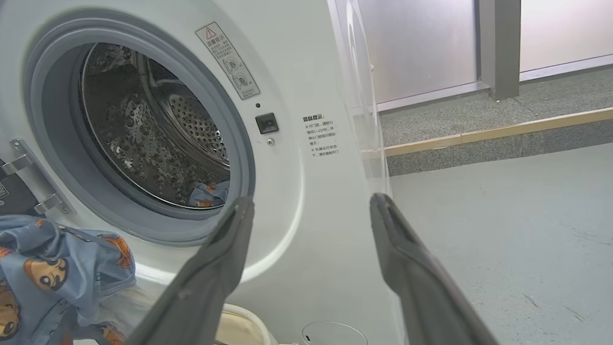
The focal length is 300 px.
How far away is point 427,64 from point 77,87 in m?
1.01

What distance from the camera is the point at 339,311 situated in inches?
17.88

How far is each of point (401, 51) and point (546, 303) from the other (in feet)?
2.74

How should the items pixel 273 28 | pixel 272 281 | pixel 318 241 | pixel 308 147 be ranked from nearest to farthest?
1. pixel 273 28
2. pixel 308 147
3. pixel 318 241
4. pixel 272 281

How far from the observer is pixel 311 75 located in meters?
0.28

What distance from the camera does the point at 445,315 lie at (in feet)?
0.21

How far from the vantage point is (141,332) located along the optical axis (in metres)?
0.06

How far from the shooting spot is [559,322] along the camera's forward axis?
20.07 inches

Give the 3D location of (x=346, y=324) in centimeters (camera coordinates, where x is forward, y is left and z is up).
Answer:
(46.7, -6.3, -23.6)

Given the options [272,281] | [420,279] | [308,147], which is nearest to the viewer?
[420,279]

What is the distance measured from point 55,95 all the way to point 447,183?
0.98 meters

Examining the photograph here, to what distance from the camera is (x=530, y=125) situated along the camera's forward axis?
0.89 meters

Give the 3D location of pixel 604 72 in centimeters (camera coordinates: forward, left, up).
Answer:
(98.6, -107.0, 35.6)

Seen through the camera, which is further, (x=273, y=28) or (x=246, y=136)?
(x=246, y=136)

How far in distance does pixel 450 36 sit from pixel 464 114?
26.9 centimetres

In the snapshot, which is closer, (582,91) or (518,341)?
(518,341)

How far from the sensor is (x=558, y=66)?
1006 millimetres

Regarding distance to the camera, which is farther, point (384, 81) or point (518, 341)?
point (384, 81)

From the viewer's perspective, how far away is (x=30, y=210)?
1.435 feet

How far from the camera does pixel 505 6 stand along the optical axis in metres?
0.87

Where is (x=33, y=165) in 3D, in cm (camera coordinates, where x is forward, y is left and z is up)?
(43.9, 41.2, 1.1)

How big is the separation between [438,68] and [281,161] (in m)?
0.92

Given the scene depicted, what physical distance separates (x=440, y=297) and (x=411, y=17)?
1.09 metres
